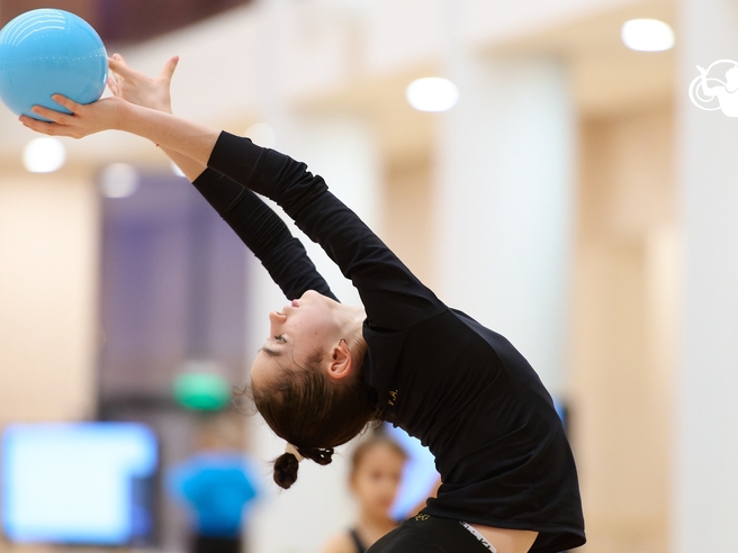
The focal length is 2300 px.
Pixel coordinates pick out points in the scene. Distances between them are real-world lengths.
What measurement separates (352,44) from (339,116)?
6.56ft

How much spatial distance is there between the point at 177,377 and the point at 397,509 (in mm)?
26580

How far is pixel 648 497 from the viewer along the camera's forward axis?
25.8 m

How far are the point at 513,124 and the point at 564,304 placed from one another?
1.37 m

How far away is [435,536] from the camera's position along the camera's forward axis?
5.64m

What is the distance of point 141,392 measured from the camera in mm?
33732

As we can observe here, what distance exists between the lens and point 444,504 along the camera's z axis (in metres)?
5.78

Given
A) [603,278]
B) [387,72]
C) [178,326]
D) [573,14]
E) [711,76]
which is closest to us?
[711,76]

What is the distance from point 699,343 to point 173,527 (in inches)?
660

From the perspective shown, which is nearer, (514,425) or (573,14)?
(514,425)

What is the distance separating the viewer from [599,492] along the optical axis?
25.9 metres

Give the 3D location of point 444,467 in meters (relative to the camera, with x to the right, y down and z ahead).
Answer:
(0.19, 0.49, 5.88)

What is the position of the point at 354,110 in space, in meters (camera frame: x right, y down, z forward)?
(-0.13, -1.55, 21.55)

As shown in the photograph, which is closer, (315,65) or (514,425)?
(514,425)

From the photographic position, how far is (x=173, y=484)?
20.2 metres

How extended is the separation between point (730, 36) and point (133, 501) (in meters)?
9.84

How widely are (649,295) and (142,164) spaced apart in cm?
655

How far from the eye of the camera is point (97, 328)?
3128cm

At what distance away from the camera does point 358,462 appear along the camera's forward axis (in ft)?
35.7

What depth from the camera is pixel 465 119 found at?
54.8ft

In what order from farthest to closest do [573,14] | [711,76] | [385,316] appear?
[573,14] > [711,76] > [385,316]

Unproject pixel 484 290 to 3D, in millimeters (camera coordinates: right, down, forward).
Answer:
(830, 101, 16552)

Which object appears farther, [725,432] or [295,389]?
[725,432]
